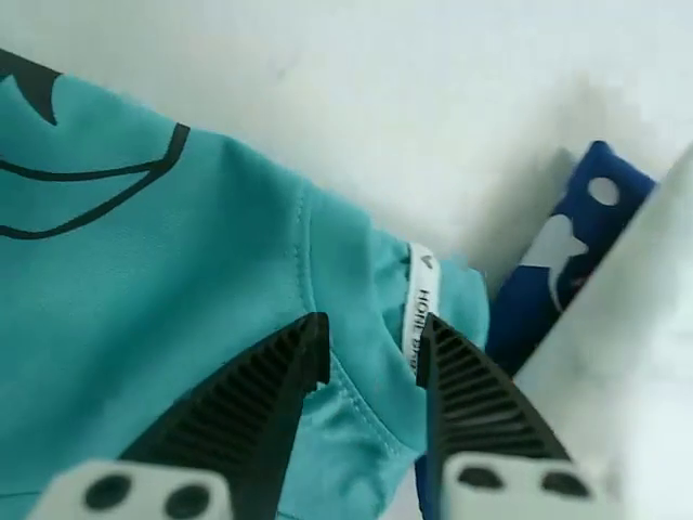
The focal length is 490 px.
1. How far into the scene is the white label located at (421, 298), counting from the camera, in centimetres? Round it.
16 cm
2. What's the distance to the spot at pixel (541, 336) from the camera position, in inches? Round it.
7 in
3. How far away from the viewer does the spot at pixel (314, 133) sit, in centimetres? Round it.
17 cm
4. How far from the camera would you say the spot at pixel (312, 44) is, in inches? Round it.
7 in
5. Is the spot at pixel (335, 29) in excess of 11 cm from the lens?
Yes
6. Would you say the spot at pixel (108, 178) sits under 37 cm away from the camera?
Yes
